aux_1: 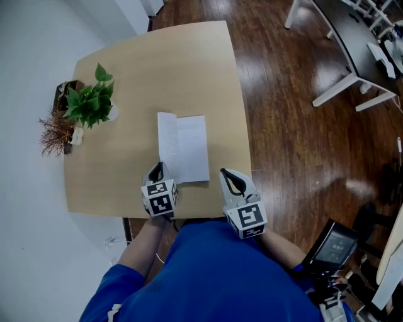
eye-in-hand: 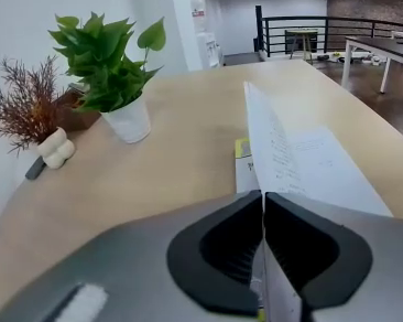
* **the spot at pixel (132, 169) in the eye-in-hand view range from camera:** 35.5cm.
